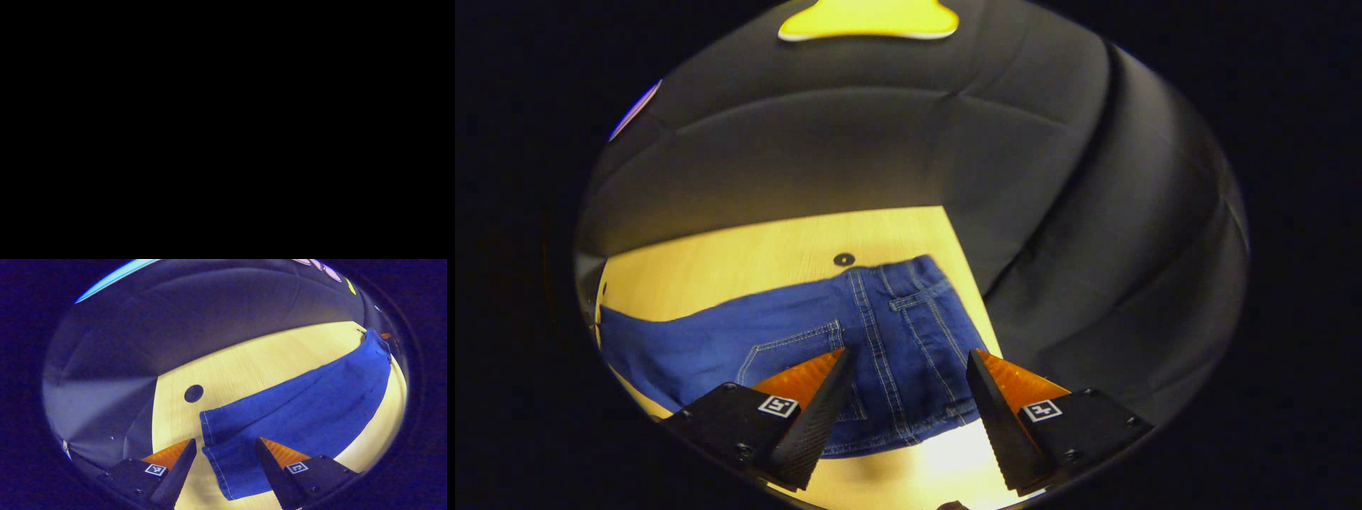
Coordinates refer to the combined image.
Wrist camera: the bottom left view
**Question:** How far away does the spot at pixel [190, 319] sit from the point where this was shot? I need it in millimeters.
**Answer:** about 229mm

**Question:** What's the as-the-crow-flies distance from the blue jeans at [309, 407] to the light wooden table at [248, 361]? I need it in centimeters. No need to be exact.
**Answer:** about 20cm

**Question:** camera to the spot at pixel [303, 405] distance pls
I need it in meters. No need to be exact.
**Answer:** about 0.21m

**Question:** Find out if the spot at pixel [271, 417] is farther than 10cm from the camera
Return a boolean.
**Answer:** true

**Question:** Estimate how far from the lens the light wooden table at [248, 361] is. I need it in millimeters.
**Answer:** about 320mm

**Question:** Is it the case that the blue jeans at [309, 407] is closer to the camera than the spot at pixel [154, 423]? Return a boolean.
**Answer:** true

